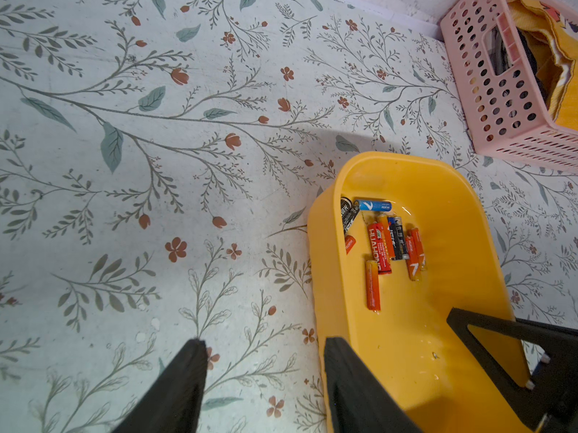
The gap between the jaw tips and the blue battery seen at 377,206 is about 0.194 m.
The gap from the gripper tips to the orange battery seen at 372,267 is around 0.165 m.
